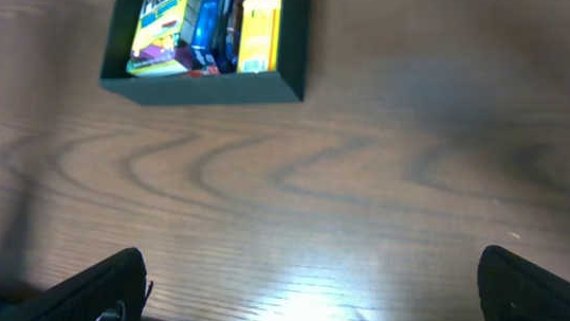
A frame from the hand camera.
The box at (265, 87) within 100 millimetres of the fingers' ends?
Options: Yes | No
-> No
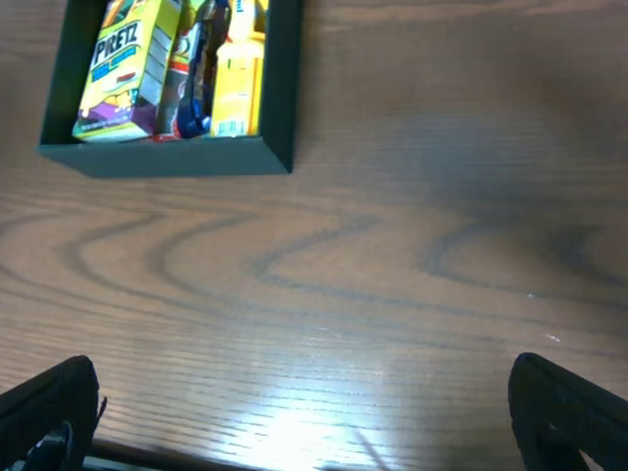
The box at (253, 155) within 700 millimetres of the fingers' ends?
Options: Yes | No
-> Yes
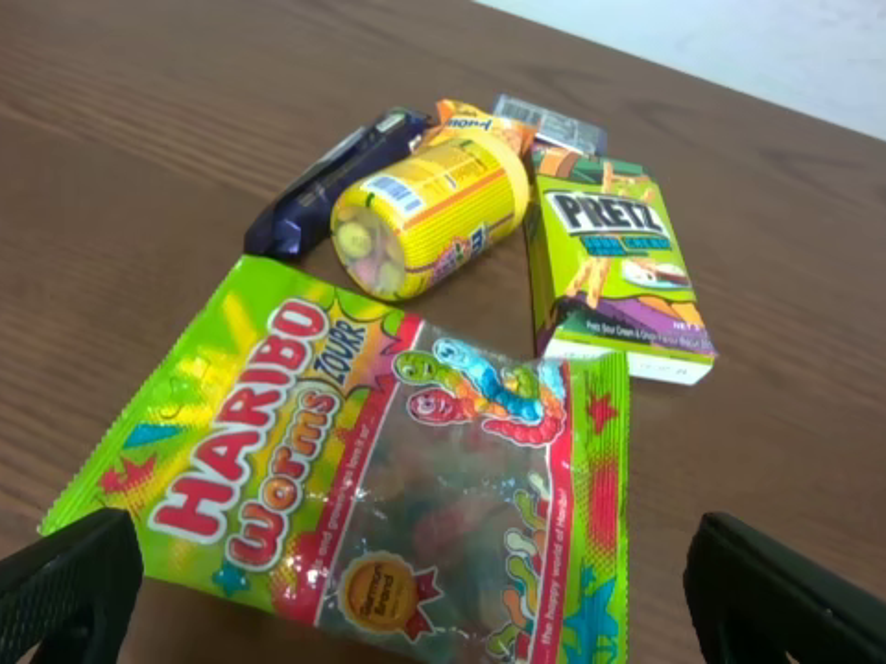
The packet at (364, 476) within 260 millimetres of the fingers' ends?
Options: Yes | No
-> Yes
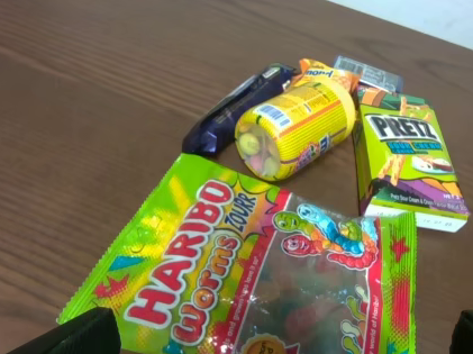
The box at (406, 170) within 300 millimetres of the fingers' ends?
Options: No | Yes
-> Yes
